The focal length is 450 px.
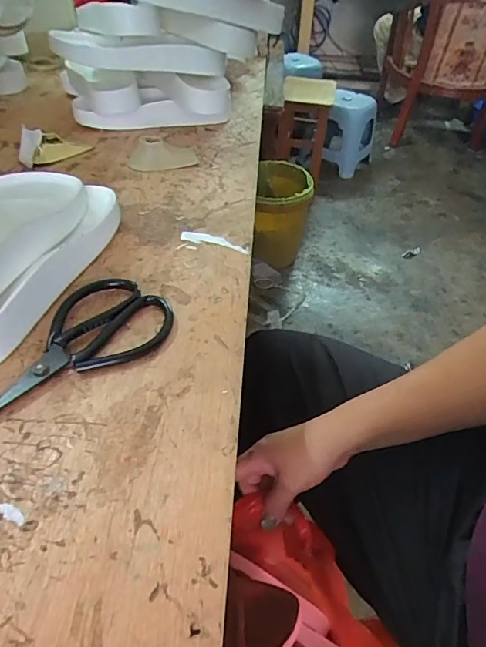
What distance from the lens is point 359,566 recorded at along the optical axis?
20.53 inches

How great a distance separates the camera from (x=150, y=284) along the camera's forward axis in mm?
401

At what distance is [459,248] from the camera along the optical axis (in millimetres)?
1775

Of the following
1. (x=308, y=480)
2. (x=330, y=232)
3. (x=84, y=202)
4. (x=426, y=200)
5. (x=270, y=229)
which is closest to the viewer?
(x=308, y=480)

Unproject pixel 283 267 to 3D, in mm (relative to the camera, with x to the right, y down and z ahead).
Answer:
(143, -197, 1577)

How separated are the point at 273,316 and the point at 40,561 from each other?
3.979 ft

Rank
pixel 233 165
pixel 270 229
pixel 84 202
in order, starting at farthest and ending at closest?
pixel 270 229 > pixel 233 165 > pixel 84 202

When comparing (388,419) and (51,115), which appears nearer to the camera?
(388,419)

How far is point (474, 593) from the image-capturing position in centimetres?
28.9

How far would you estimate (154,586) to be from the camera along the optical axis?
22.5 centimetres

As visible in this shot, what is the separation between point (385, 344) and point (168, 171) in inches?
39.17

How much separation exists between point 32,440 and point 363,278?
1.445m

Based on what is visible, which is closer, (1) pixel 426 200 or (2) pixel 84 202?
(2) pixel 84 202

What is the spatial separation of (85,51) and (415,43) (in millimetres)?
2330

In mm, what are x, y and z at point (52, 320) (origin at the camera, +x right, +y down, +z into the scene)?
(-153, -3, 359)

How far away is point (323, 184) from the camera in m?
2.159

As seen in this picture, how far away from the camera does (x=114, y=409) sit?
301 millimetres

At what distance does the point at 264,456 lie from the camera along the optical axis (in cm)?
42.3

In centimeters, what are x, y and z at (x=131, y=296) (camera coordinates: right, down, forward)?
(-9.3, -2.3, 37.3)

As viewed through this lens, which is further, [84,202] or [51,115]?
[51,115]

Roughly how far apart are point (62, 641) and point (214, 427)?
13.5 cm

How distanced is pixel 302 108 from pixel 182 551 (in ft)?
6.126

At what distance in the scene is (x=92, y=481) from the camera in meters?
0.264
